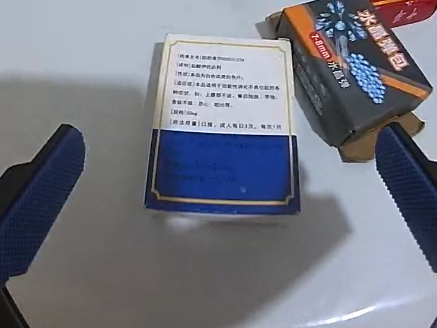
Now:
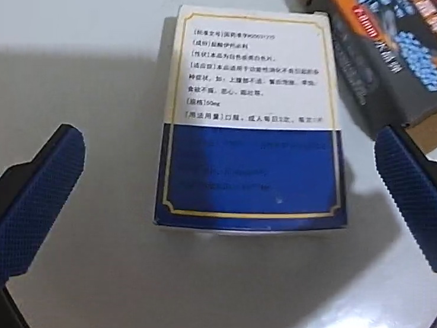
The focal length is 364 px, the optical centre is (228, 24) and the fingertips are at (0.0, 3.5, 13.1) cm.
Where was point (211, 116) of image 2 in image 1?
[190, 123]
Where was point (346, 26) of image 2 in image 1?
[304, 50]
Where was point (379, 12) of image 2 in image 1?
[333, 37]
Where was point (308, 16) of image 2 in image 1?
[273, 41]
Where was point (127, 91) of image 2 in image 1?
[123, 103]
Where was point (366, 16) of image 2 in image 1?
[322, 41]
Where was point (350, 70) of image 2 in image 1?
[309, 86]
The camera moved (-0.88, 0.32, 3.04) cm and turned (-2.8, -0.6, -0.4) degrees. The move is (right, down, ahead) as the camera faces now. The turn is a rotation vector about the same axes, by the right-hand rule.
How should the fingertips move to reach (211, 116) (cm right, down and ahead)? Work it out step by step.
In image 1: (190, 123)
Lens distortion: too large to triangulate
Depth: about 11.6 cm
Right of the camera = (x - centre x) * depth / focal length = (211 - 228) * 11.6 / 364 = -0.5 cm
Down from the camera = (y - centre y) * depth / focal length = (116 - 24) * 11.6 / 364 = 2.9 cm
From the fingertips = (right, down, depth) - fingertips = (-0.5, 2.9, 11.6) - (0.0, 3.5, 13.1) = (-0.5, -0.6, -1.5) cm
If I closed now, would that point be between the fingertips? yes
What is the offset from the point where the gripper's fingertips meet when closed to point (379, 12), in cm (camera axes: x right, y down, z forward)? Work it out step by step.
In image 1: (333, 37)
Lens distortion: too large to triangulate
Depth: about 13.8 cm
Right of the camera: about 6.1 cm
Down from the camera: about -0.5 cm
From the fingertips = (right, down, depth) - fingertips = (6.1, -0.5, 13.8) - (0.0, 3.5, 13.1) = (6.1, -4.0, 0.7) cm
If I closed now, would that point be between the fingertips? no
